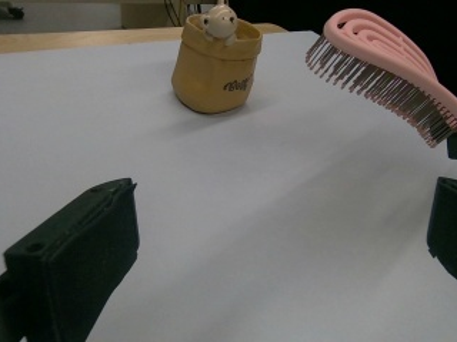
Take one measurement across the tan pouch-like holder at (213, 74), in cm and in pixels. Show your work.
True size ≈ 7.4 cm
Edge pixels: (179, 56), (253, 73)
Apparent size = √((253 − 179)² + (73 − 56)²) = 76 px
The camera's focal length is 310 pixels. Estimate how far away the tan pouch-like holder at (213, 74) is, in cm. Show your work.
Depth = focal length × true size / apparent size = 310 × 7.4 / 76 = 30.2 cm
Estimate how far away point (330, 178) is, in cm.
28.8
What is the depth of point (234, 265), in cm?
19.6
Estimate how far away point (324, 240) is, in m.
0.23
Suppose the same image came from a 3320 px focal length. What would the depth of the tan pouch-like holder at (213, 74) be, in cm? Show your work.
Depth = focal length × true size / apparent size = 3320 × 7.4 / 76 = 323.3 cm
